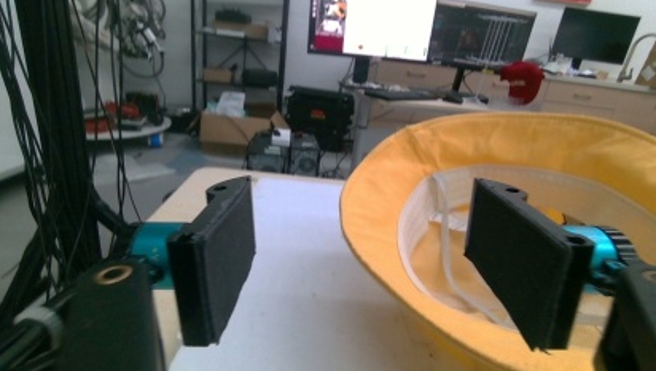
Q1. In terms of distance from the camera, by what margin does the point at (593, 26) exceed the point at (104, 223) in cm? Leave out the unit.
A1. 174.7

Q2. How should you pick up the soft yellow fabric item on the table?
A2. Pinch its fabric rim gently between your fingers and lift slowly.

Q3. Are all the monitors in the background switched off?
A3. No, at least one is lit.

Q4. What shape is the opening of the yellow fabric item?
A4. Its opening is round, looking like an oval from this angle.

Q5. Is the point at (550, 241) nearer than 13 centimeters to the camera or not? Answer yes or no.
A5. Yes

Q6. If I'm looking through this camera, how far away is the yellow hat at pixel (483, 153) in cm? Leave out the unit.
A6. 27.2

